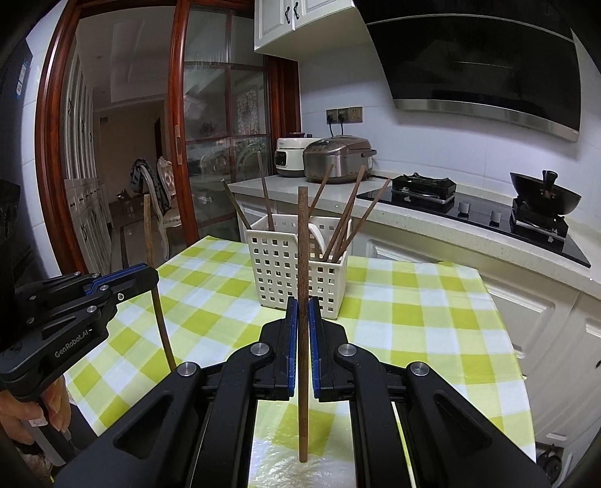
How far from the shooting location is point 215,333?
0.341 meters

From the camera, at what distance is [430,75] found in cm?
64.1

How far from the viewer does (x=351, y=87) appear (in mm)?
1078

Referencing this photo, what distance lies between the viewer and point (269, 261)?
354 millimetres

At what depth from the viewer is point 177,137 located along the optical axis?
100.5 centimetres

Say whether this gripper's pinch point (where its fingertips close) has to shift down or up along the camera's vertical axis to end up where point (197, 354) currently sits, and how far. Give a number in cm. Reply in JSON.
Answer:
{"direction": "down", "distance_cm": 12.4}

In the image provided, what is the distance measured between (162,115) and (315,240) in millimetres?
5699

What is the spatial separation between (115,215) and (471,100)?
5860 mm

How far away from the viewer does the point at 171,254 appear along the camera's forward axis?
2.252m

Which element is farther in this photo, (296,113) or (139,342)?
(296,113)

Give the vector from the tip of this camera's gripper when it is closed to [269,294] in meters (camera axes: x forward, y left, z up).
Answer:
(0.258, 0.057, -0.043)

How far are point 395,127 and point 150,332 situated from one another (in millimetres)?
1269

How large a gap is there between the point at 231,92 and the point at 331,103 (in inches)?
24.55

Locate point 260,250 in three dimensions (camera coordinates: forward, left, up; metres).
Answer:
(0.350, 0.064, -0.003)

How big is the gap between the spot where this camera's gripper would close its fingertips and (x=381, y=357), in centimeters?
22.5

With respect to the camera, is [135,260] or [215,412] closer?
[215,412]

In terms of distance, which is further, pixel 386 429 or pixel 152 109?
pixel 152 109

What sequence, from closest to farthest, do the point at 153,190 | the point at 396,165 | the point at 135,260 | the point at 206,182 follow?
the point at 396,165 < the point at 206,182 < the point at 153,190 < the point at 135,260

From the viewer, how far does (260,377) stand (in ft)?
0.227

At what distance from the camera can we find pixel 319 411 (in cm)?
22.0

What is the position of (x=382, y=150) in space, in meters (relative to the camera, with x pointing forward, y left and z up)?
(1.114, -0.430, 0.523)

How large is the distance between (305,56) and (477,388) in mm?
1752

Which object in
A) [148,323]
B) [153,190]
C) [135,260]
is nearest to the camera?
[148,323]

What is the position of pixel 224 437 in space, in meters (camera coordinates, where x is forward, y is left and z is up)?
(0.042, 0.020, -0.049)

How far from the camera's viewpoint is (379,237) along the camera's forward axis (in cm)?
66.2

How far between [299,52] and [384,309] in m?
1.520

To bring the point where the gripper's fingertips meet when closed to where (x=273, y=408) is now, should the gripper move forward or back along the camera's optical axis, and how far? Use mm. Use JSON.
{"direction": "forward", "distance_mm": 96}
